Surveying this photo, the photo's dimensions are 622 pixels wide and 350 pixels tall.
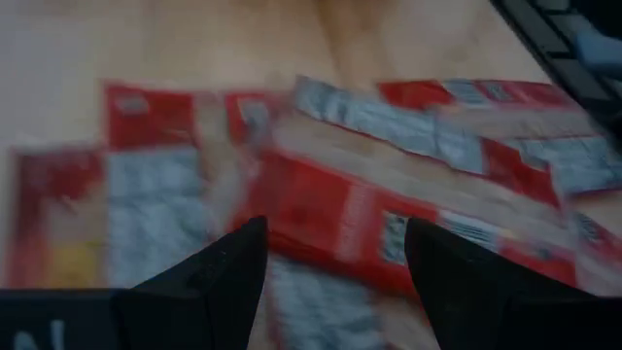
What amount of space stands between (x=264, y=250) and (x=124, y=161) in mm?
80

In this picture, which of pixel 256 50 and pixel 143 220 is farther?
pixel 256 50

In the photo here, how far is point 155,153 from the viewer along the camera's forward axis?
13.9cm

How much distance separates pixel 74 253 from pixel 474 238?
164mm

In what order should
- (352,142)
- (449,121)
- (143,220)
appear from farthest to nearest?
1. (449,121)
2. (352,142)
3. (143,220)

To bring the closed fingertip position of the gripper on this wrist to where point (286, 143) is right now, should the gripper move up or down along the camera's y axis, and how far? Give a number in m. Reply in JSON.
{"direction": "up", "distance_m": 0.034}

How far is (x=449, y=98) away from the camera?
0.20 meters

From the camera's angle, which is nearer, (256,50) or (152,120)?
(152,120)

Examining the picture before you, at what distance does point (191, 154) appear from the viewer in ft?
0.47

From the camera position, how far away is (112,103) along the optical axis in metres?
0.15

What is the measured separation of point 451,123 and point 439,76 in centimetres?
9.2

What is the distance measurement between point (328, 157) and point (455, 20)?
25.1 cm

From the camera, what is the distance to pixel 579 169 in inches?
7.61

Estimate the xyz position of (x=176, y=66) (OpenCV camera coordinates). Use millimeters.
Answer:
(-91, -74, 209)

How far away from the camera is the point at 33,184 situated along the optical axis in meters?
0.13

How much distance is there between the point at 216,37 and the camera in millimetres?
230

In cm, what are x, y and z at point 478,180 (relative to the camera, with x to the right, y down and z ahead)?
(8.2, 0.1, 15.6)

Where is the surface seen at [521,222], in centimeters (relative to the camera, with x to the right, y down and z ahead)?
(9.9, 2.1, 14.8)

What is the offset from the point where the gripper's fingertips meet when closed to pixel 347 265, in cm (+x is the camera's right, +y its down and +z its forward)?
(0.3, 1.5, 1.3)

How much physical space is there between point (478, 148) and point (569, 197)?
0.208 ft

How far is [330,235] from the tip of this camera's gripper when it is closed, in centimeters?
1.5

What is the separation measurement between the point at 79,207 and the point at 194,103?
0.07 m

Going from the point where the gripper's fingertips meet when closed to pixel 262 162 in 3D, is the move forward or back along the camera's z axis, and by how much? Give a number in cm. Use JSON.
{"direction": "forward", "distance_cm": 2.6}

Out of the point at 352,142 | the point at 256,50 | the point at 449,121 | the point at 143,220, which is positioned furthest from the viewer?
the point at 256,50

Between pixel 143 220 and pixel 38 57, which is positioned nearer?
pixel 143 220

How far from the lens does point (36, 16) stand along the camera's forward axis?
0.694 ft

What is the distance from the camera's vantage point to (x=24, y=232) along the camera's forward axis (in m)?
0.12
